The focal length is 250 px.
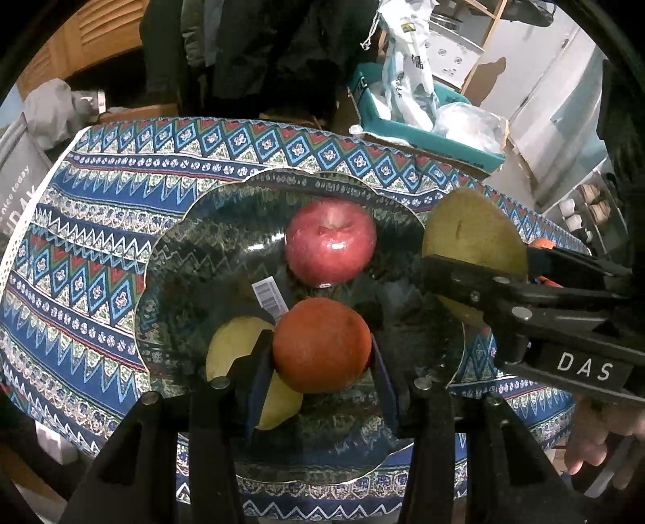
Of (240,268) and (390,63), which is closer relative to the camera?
(240,268)

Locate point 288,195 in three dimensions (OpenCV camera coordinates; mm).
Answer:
(-31, -74, 229)

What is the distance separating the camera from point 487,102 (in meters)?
1.102

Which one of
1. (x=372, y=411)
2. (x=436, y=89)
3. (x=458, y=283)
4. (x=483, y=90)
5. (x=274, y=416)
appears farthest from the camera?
(x=483, y=90)

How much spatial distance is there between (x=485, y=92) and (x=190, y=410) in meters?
1.946

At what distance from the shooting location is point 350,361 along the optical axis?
92 mm

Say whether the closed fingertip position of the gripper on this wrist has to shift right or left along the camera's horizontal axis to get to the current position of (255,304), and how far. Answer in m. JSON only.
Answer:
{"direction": "left", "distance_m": 0.056}

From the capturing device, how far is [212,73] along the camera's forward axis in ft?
1.039

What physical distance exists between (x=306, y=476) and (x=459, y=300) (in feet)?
0.550

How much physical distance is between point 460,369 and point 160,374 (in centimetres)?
24.4

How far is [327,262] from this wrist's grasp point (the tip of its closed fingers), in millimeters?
59

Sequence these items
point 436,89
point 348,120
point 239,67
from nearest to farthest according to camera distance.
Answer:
point 239,67 → point 348,120 → point 436,89

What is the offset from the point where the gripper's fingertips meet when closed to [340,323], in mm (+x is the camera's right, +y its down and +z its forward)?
(8, -14, -32)

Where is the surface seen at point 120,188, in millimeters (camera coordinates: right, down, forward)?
(-241, -100, 213)

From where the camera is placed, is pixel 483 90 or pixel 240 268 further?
pixel 483 90

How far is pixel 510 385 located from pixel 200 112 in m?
0.912

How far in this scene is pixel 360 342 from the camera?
0.318 feet

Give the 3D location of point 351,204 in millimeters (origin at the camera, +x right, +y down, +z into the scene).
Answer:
(24, -53, 189)

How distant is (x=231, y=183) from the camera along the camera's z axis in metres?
0.237

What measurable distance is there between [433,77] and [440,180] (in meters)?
0.530

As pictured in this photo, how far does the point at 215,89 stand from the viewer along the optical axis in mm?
345

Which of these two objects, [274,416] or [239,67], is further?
[239,67]

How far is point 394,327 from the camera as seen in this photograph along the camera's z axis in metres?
0.207

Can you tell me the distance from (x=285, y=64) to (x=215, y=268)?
0.484 metres

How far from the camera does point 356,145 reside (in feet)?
0.900

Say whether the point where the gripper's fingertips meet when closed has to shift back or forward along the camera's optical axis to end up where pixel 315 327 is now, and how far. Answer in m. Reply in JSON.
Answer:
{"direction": "back", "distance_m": 0.034}

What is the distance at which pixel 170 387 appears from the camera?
14.4 cm
